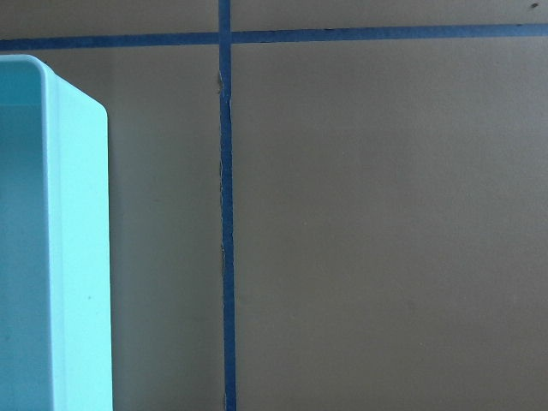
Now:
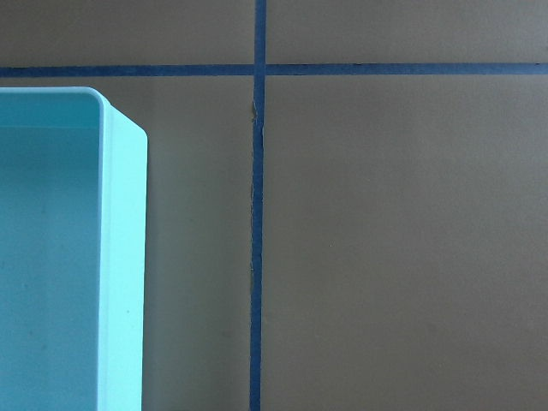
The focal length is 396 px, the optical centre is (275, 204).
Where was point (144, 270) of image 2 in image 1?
[109, 254]
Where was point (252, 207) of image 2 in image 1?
[221, 185]
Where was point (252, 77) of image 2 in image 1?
[217, 46]
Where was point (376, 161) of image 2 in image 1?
[351, 133]
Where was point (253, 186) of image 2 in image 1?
[221, 162]
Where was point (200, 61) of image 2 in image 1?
[161, 29]
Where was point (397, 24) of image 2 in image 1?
out of view
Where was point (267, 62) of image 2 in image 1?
[233, 29]
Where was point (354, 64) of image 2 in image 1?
[326, 29]
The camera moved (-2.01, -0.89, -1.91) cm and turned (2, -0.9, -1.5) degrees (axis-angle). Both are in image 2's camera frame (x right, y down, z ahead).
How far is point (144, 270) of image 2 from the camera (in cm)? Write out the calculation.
In image 1: (109, 254)
Lens distortion: small
Corrected for the turn = (109, 254) rotated by (-2, 0.9, 1.5) degrees = (114, 263)
Parallax in x = 114 - 144 = -30 px
Pixels from centre = 114 - 275 = -161 px
Depth = (focal length · move right - pixels from centre · move ahead) / parallax = (396 · (-2.01) - (-161) · (-1.91)) / (-30) = (-795.96 - 307.51) / (-30) = -1103.47 / (-30) = 36.8 cm
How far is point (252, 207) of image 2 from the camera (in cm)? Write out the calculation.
In image 1: (221, 185)
Lens distortion: small
Corrected for the turn = (221, 185) rotated by (-2, 0.9, 1.5) degrees = (228, 198)
Parallax in x = 228 - 252 = -24 px
Pixels from centre = 228 - 275 = -47 px
Depth = (focal length · move right - pixels from centre · move ahead) / parallax = (396 · (-2.01) - (-47) · (-1.91)) / (-24) = (-795.96 - 89.77) / (-24) = -885.73 / (-24) = 36.9 cm
